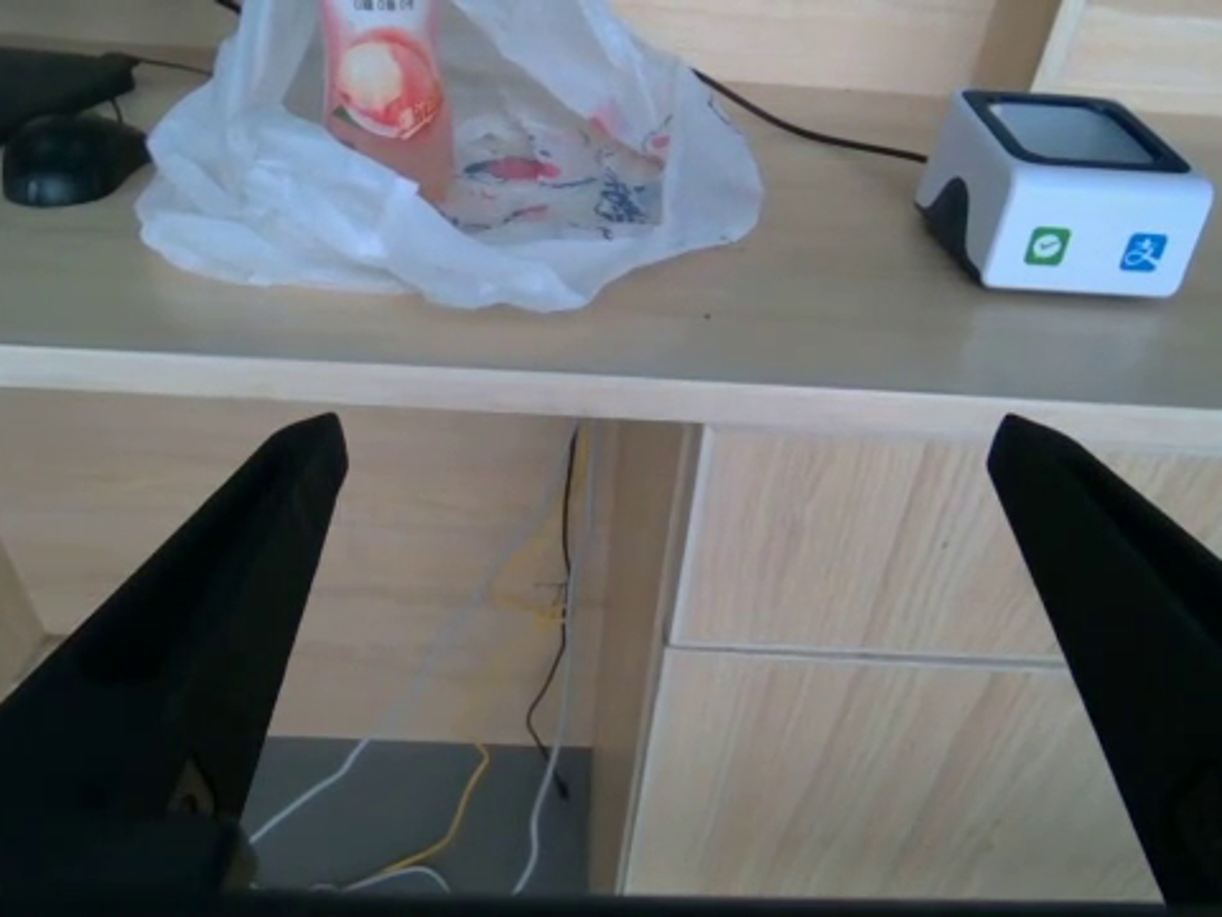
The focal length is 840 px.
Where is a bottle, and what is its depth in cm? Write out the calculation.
Pixel: (385, 80)
Edges: (326, 104), (443, 98)
Apparent size = sqrt((443 - 326)^2 + (104 - 98)^2) = 117 px
Real size ≈ 5.7 cm
Distance from the camera = focal length * real size / apparent size = 840 * 5.7 / 117 = 40.9 cm
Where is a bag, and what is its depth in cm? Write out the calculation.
Pixel: (604, 187)
Edges: (154, 155), (749, 155)
Apparent size = 749 - 154 = 595 px
Real size ≈ 30.0 cm
Distance from the camera = focal length * real size / apparent size = 840 * 30.0 / 595 = 42.4 cm
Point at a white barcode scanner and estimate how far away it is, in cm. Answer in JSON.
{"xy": [1062, 202], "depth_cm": 38.0}
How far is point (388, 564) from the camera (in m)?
1.042
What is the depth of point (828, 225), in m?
0.464
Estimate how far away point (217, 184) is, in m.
0.386
